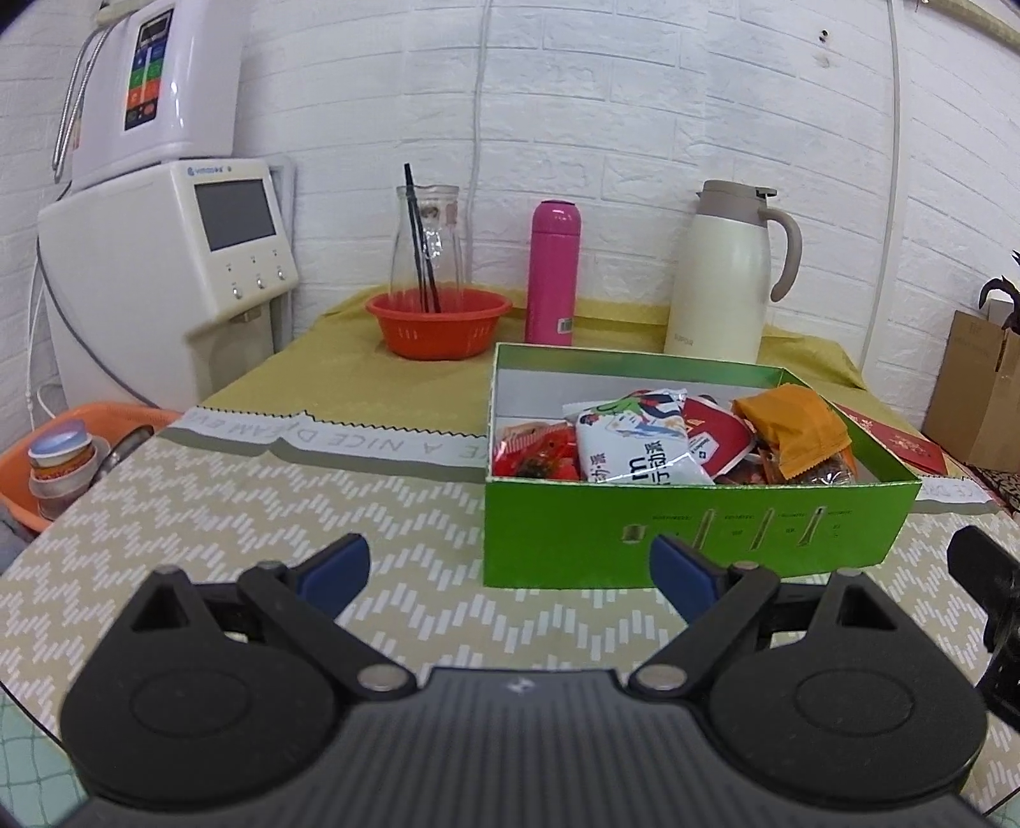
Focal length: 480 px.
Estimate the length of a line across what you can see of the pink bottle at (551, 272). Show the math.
Actual size ≈ 6.1 cm
Edges: (529, 271), (577, 274)
Size in pixels = √((577 - 529)² + (274 - 271)²) = 48 px
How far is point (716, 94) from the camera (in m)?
0.521
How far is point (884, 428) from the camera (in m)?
0.472
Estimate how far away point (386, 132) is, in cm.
58.2
